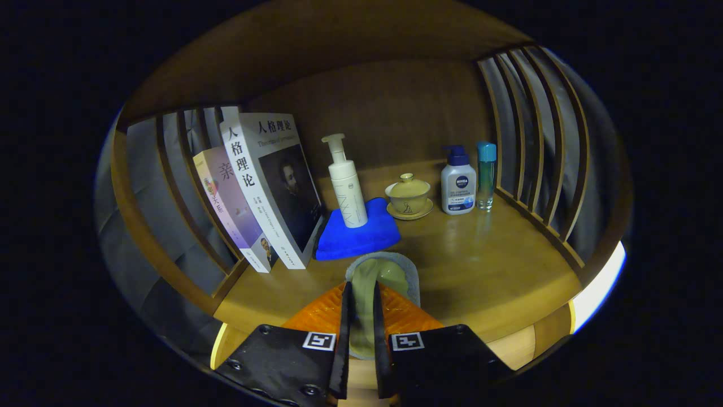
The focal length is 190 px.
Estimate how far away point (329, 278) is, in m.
0.236
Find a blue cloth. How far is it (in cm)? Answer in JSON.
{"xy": [345, 242], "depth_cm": 27.4}
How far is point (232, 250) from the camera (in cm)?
26.0
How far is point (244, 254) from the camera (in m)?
0.240
